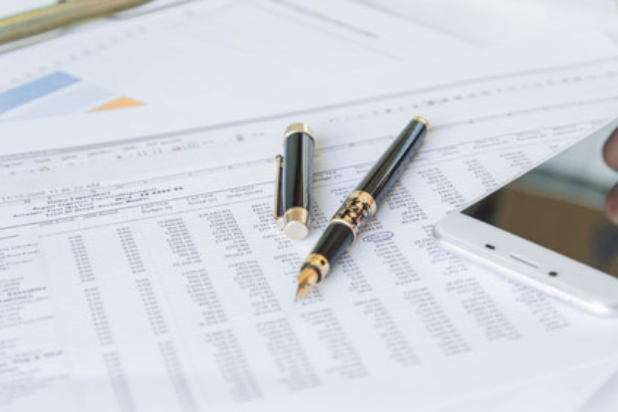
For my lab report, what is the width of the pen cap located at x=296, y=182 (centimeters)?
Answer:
1.3 centimeters
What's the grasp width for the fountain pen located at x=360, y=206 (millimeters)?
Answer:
12 millimeters
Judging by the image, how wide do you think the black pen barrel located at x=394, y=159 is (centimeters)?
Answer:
1.1 centimeters
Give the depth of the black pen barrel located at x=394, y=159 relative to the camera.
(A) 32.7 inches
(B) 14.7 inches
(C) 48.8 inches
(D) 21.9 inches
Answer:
D
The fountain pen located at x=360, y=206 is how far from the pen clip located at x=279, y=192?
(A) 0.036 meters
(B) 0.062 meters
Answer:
A
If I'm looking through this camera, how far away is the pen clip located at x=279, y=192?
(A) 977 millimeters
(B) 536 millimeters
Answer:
B
